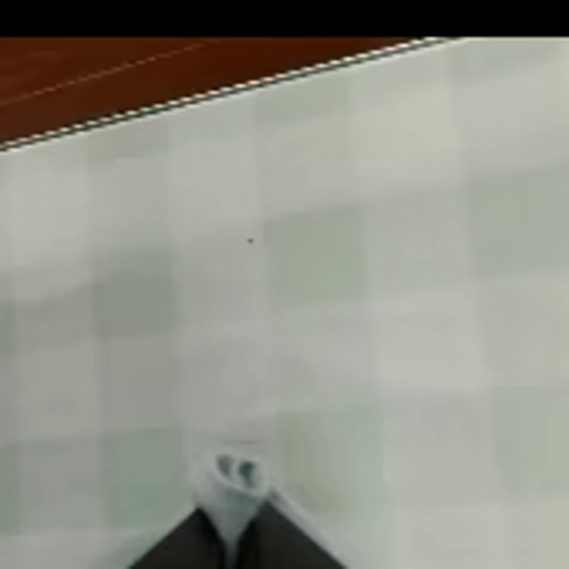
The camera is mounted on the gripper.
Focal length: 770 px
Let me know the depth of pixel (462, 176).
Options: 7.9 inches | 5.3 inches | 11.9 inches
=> 11.9 inches
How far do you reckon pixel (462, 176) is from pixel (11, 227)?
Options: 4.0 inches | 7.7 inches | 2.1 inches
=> 7.7 inches
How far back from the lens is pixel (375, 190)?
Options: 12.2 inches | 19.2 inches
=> 12.2 inches
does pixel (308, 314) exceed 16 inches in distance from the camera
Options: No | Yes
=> No
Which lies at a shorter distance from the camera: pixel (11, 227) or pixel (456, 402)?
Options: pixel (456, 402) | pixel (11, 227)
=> pixel (456, 402)
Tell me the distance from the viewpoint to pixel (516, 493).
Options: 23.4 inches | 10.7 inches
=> 10.7 inches
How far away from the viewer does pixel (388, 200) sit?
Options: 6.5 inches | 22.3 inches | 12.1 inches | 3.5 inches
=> 12.1 inches
